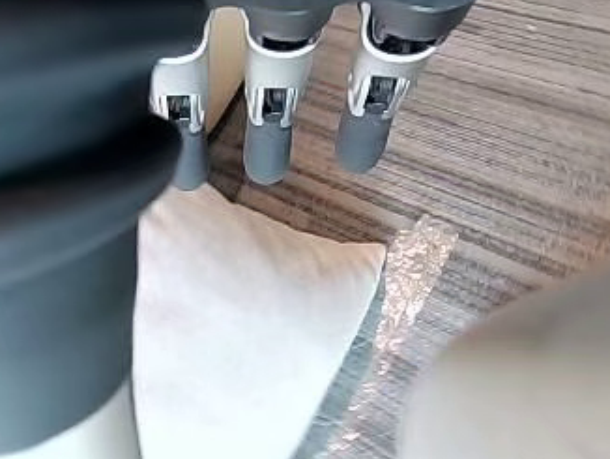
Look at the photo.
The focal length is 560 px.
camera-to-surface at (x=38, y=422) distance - 5.6 centimeters
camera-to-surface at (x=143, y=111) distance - 6.2 centimeters
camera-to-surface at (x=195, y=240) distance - 41.1 centimeters
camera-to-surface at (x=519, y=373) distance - 22.0 centimeters
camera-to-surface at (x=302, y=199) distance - 62.1 centimeters
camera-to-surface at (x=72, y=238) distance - 5.3 centimeters
